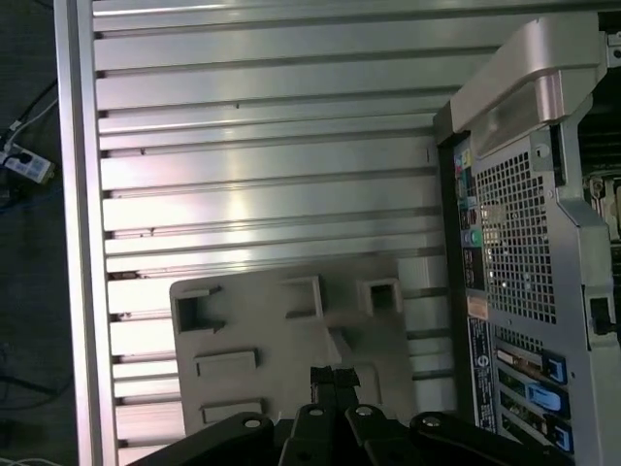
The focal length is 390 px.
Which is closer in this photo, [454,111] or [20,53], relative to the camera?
[454,111]

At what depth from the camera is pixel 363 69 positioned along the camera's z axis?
378 mm

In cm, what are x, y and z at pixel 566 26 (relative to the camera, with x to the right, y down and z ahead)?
(14.3, -11.8, 21.1)

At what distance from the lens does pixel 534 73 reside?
0.714 ft

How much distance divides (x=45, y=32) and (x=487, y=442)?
1587 mm

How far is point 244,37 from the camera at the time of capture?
377 mm

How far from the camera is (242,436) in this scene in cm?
9.7

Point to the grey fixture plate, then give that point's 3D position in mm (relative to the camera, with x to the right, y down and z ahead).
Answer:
[252,330], at (-52, 86, 360)

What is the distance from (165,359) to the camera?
0.366 metres

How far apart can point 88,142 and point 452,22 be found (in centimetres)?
37.8

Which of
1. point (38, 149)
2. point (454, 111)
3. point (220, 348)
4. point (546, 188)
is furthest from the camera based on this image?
point (38, 149)

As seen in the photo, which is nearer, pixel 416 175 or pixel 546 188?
pixel 546 188

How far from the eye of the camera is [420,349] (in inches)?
14.60

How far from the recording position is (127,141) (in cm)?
37.2

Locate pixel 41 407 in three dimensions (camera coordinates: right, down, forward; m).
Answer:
(-0.811, 0.511, 1.152)

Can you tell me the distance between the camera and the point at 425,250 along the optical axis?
1.227ft

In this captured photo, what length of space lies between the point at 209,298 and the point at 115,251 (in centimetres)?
10.2

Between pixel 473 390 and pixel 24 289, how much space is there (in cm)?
130.6
